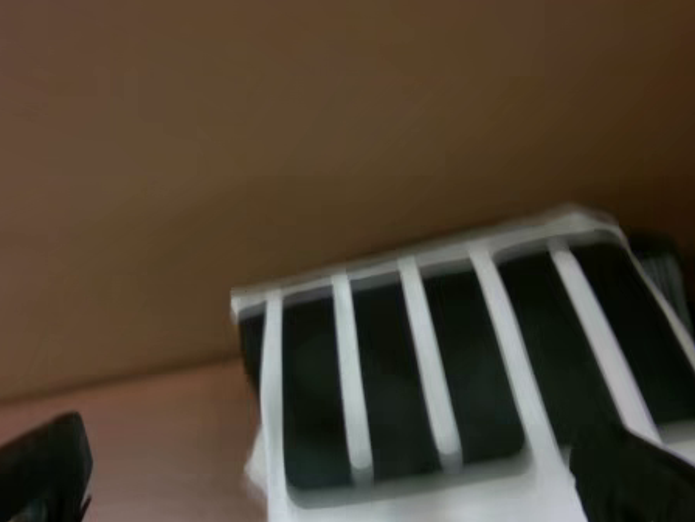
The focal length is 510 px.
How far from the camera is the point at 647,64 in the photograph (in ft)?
0.673

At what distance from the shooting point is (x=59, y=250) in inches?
10.85

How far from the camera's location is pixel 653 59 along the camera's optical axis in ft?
0.667

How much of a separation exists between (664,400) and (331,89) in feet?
0.552

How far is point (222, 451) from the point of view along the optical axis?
36.5 centimetres

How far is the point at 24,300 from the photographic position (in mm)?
316

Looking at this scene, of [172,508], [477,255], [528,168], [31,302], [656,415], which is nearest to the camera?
[656,415]

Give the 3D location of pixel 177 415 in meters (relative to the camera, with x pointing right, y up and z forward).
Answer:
(-0.134, -0.121, 0.394)

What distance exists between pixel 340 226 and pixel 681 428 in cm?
17.4

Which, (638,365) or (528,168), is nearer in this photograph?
(638,365)

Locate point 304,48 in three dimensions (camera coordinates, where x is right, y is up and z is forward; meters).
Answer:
(-0.016, 0.078, 0.185)

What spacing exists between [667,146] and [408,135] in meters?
0.131

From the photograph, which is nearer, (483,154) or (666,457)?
(666,457)

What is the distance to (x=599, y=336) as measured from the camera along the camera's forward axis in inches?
7.54

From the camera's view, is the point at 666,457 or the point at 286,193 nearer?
the point at 666,457

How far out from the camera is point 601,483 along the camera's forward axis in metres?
0.087

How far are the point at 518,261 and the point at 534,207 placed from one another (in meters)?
0.073

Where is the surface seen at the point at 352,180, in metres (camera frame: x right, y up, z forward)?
(0.003, 0.039, 0.246)

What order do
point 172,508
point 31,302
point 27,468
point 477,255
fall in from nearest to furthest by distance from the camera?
point 27,468
point 477,255
point 31,302
point 172,508

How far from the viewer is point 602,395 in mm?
179

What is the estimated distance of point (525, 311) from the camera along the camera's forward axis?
0.202 meters

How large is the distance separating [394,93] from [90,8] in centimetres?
11.4

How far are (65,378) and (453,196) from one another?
35.9 centimetres
